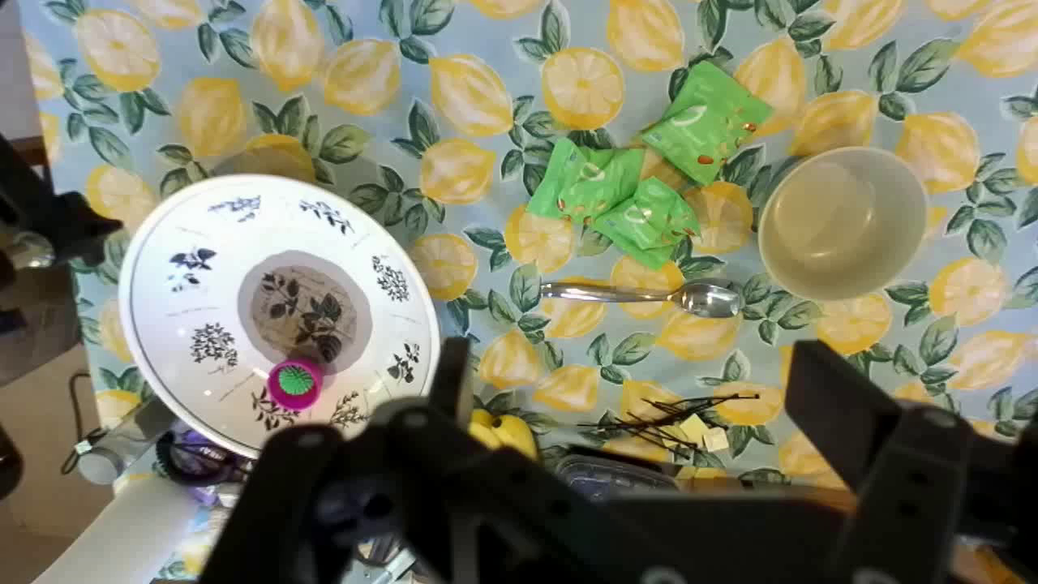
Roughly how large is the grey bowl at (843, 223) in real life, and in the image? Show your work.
True size ≈ 14.1 cm
Edges: (842, 148), (842, 299)
Size in the image = 299 − 148 = 151 px
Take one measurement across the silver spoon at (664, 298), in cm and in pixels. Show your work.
True size ≈ 18.7 cm
Edges: (563, 298), (740, 298)
Size in the image = 740 − 563 = 177 px
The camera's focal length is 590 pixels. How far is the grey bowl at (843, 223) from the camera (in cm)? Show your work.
Depth = focal length × true size ÷ size in the image = 590 × 14.1 ÷ 151 = 55.1 cm
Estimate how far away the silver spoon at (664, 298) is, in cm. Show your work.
Depth = focal length × true size ÷ size in the image = 590 × 18.7 ÷ 177 = 62.3 cm
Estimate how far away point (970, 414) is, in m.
0.67
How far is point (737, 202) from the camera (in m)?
0.59
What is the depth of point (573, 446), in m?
0.71
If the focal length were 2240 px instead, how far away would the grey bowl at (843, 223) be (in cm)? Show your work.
Depth = focal length × true size ÷ size in the image = 2240 × 14.1 ÷ 151 = 209.2 cm
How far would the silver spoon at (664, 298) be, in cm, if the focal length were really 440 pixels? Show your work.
Depth = focal length × true size ÷ size in the image = 440 × 18.7 ÷ 177 = 46.5 cm
